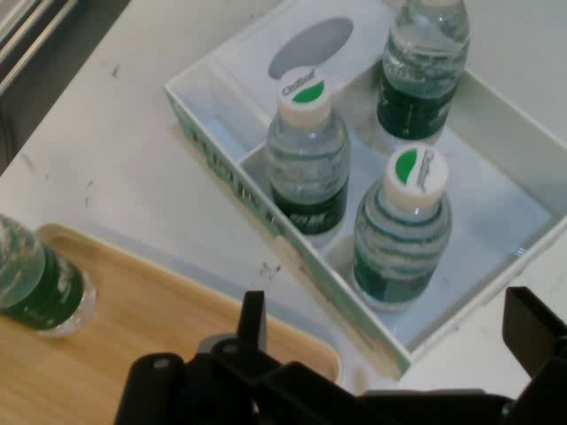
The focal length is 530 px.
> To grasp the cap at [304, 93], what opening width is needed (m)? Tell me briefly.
The cap at [304, 93] has a width of 0.030 metres.
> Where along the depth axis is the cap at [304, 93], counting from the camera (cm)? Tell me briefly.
Measured from the camera, the cap at [304, 93] is 30.4 centimetres away.
